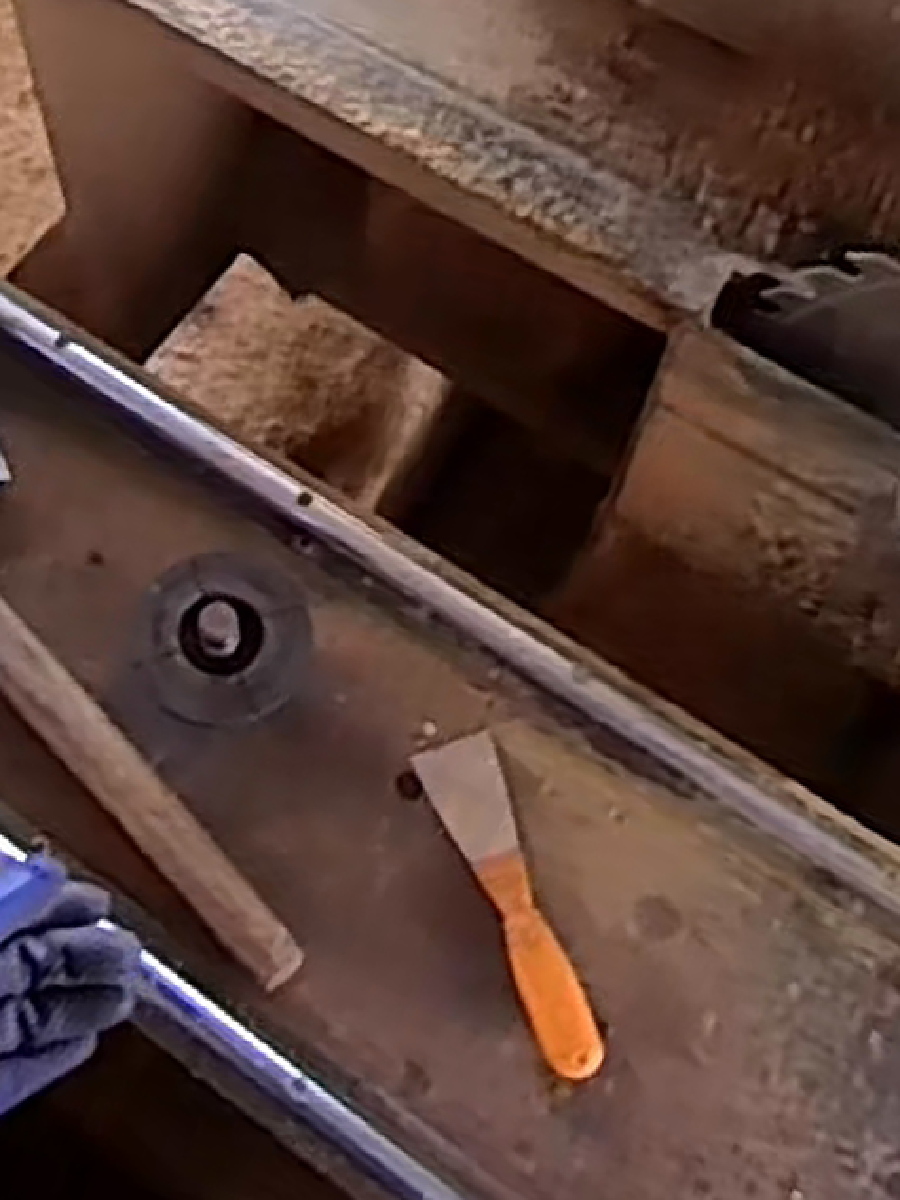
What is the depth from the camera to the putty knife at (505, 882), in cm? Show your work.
Edge pixels: (446, 741), (595, 1073)
Real size across the line of sight ~ 20.9 cm
Size in pixels = sqrt((595 - 446)**2 + (1073 - 741)**2) = 364 px
Focal length ~ 1470 px
Depth = focal length * real size / size in pixels = 1470 * 20.9 / 364 = 84.4 cm
